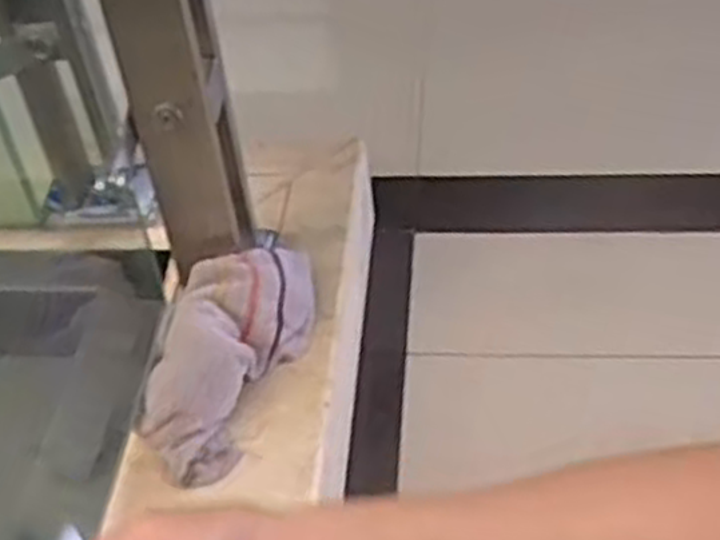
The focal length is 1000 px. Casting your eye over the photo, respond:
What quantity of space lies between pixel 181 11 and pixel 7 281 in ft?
1.135

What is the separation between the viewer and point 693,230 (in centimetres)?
112.6

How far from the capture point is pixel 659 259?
110.0 cm

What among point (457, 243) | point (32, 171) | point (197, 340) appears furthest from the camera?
point (457, 243)

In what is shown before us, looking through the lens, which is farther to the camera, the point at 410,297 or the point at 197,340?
the point at 410,297

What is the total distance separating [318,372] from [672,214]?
517 mm

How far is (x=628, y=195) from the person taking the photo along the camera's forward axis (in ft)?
3.818

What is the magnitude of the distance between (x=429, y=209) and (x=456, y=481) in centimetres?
31.7

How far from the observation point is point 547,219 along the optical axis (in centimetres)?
115.0

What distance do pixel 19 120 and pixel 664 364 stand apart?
2.174 feet

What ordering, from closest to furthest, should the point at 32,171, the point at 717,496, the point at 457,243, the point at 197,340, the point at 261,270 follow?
the point at 717,496, the point at 197,340, the point at 261,270, the point at 32,171, the point at 457,243

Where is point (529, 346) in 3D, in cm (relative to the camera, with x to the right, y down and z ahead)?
(17.1, 7.7, 101.0)

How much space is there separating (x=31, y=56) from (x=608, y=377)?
62.0 cm

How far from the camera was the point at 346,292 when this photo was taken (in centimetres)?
92.3

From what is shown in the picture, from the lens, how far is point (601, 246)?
3.682 feet

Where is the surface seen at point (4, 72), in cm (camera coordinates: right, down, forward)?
(-31.3, -17.4, 88.9)

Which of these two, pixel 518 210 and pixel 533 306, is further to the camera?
pixel 518 210

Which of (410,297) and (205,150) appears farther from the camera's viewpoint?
(410,297)

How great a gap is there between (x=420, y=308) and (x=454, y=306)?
0.121 feet

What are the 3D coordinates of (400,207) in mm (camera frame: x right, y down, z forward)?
(46, -72, 1158)

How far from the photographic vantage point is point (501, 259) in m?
1.112

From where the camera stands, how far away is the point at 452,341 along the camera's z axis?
1.022 meters

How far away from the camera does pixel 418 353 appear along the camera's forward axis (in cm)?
102.1
